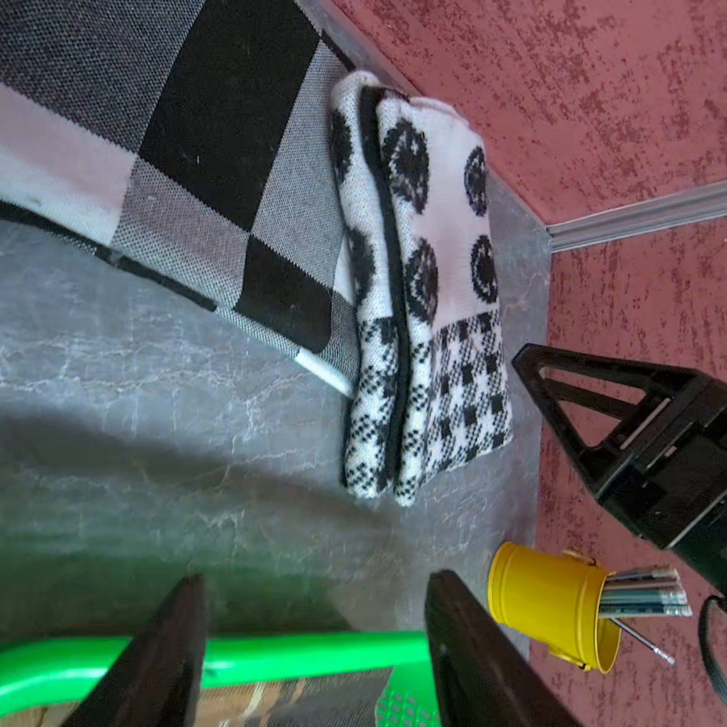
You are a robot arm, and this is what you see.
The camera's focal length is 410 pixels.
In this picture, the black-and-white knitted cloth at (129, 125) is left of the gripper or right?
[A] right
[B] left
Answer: B
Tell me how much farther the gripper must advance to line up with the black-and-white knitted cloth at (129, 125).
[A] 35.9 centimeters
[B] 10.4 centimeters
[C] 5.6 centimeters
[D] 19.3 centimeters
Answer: D
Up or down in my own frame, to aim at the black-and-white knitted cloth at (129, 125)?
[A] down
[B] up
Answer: B
